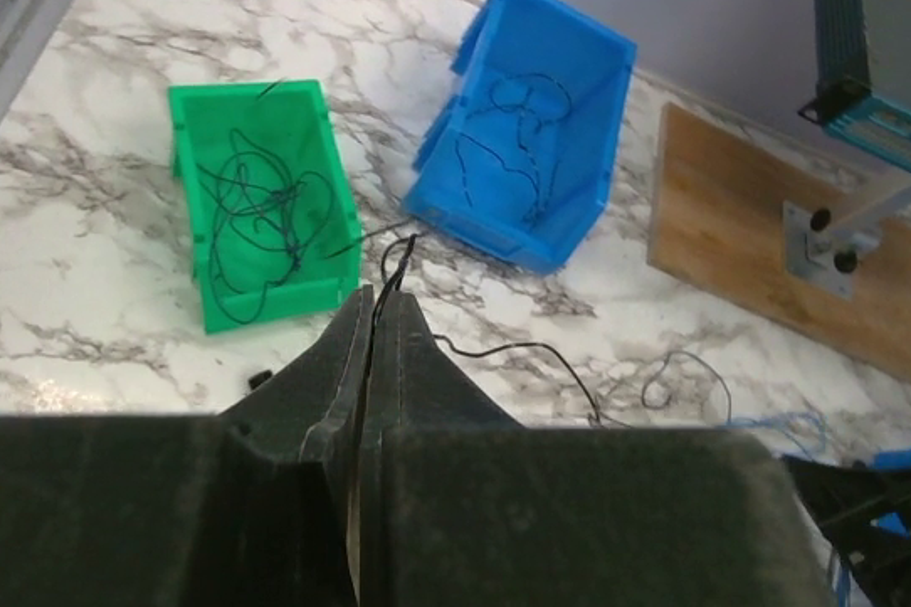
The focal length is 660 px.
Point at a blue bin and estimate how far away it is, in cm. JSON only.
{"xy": [515, 158], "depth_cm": 67.6}
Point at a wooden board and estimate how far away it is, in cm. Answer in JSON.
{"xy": [723, 190], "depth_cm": 75.9}
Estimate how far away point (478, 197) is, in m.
0.64
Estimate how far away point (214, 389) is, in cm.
49.3
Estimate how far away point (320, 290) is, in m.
0.51
